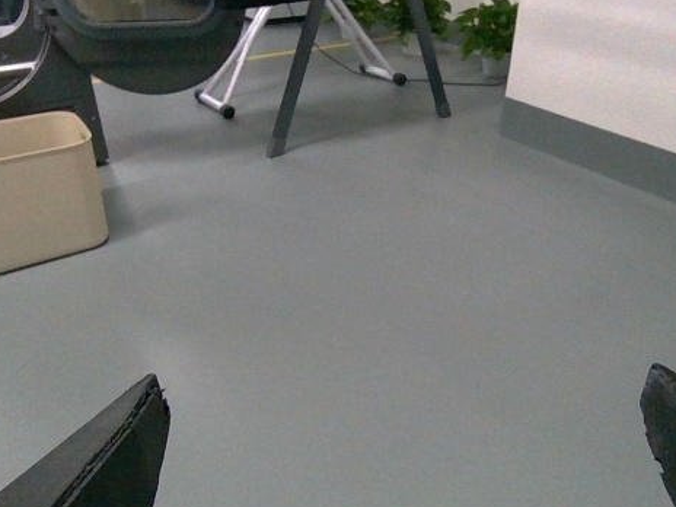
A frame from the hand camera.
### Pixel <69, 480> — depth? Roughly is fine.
7 cm

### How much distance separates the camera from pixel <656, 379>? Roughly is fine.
10 cm

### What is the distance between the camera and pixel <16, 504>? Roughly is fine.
7 cm

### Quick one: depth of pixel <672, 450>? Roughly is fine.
9 cm

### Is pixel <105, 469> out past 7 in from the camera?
no

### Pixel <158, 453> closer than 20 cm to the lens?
yes

